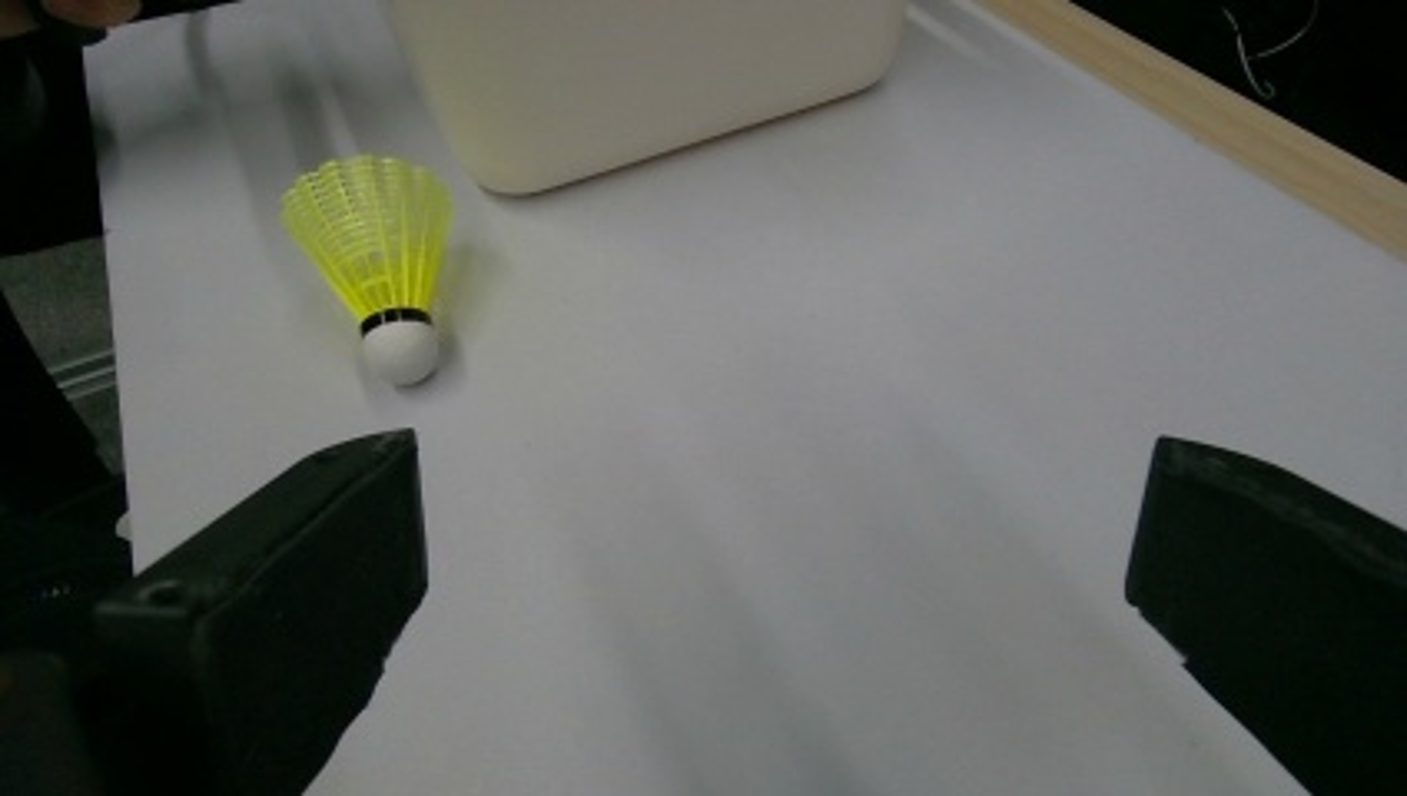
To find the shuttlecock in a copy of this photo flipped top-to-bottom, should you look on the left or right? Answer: left
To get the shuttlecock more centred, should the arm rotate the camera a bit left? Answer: yes
